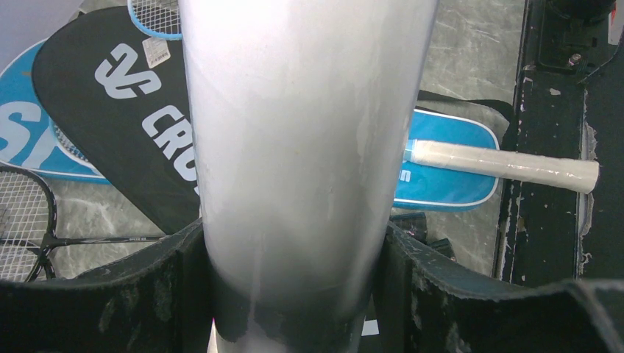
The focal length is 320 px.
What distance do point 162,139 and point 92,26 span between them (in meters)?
0.244

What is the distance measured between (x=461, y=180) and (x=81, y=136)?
0.451 metres

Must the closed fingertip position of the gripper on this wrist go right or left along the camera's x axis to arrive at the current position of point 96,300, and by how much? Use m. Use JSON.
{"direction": "left", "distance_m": 0.031}

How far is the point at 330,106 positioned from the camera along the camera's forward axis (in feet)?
0.217

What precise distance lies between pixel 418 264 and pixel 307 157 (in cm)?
4.1

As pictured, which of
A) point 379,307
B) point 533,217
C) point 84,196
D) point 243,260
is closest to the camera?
point 243,260

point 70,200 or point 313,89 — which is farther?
point 70,200

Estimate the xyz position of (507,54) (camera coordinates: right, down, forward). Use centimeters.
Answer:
(24.4, -15.5, 39.1)

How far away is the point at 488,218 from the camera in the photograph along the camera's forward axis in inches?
12.60

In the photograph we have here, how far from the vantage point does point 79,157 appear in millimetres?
403

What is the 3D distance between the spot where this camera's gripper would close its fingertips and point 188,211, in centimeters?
23.9

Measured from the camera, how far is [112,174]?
37.7 cm

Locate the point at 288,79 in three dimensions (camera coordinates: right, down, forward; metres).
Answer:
(-0.005, -0.020, 0.063)

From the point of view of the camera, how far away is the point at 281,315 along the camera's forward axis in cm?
9.6

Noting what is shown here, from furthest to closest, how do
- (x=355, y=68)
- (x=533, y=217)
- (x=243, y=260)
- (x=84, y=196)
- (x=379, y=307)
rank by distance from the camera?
(x=84, y=196)
(x=533, y=217)
(x=379, y=307)
(x=243, y=260)
(x=355, y=68)

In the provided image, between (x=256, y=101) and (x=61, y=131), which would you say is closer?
(x=256, y=101)

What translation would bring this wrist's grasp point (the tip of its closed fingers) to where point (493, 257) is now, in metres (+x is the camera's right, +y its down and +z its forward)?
(0.183, 0.059, 0.156)

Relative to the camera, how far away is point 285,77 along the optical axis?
0.063m

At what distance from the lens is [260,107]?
2.62 inches

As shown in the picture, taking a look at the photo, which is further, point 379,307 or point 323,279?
point 379,307

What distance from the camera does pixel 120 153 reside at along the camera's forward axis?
0.387m

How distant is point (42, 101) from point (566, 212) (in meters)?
0.626

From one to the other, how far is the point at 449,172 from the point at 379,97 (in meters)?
0.286

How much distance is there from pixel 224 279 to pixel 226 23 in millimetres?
72

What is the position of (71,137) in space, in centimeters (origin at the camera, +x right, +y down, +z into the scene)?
(-30.1, -5.2, 39.5)

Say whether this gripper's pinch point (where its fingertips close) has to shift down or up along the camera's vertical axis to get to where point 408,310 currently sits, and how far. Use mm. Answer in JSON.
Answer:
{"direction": "down", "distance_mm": 17}

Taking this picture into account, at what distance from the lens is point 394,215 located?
332 millimetres
